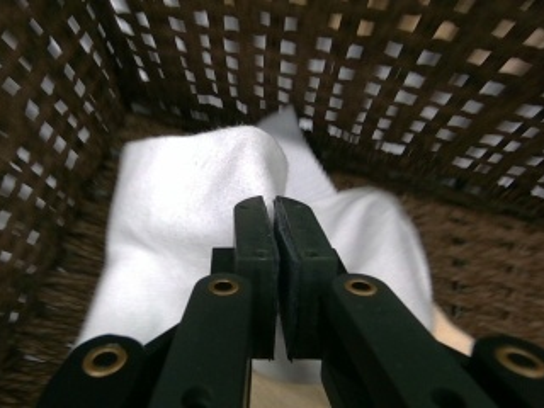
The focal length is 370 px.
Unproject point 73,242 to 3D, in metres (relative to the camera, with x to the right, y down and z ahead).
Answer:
(-0.095, 0.018, 0.168)

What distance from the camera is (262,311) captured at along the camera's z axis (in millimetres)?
79

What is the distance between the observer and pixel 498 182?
19.6 centimetres

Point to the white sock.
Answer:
(186,194)

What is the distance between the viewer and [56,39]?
12.6 cm

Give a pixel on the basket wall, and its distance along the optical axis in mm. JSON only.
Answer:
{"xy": [390, 70], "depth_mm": 150}

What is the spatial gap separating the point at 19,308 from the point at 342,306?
0.142 meters

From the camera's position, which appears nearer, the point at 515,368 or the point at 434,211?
the point at 515,368

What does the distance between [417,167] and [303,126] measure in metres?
0.063

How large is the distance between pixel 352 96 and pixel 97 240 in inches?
5.37

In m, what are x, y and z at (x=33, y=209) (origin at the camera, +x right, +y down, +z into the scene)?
(-0.093, 0.002, 0.135)

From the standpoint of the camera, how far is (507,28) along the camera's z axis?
121mm

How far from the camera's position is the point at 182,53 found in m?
0.167

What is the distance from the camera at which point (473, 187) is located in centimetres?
20.1

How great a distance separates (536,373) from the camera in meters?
0.056

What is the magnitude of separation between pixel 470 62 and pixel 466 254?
0.092 metres

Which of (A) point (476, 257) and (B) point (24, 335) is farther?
(A) point (476, 257)

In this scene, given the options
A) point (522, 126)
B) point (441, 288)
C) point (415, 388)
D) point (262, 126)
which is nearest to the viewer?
point (415, 388)

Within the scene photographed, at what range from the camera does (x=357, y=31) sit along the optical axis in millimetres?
136
